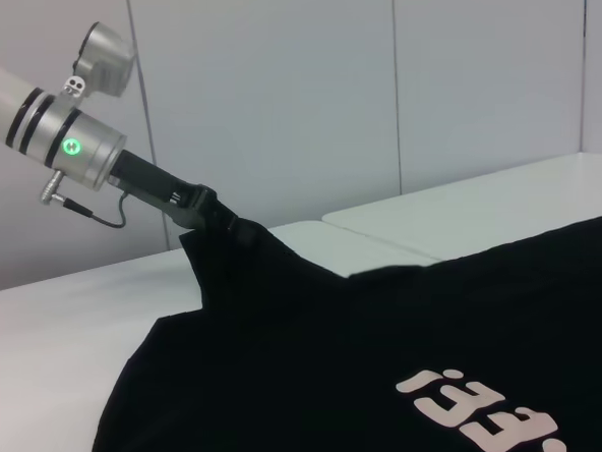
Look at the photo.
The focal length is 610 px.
Figure out whether pixel (501, 155) or pixel (341, 49) is nearer the camera. Answer in a sentence.

Pixel (341, 49) is nearer.

Depth check: which is nearer the camera, pixel (168, 182) or pixel (166, 137)? Answer in a sentence.

Pixel (168, 182) is nearer the lens.

At what distance from the camera does pixel (370, 439) appear? Tell me briefly.

Roughly 369 mm.

Figure out whether pixel (512, 54) or pixel (533, 395) is nearer the camera. Tell me briefly.

Closer: pixel (533, 395)

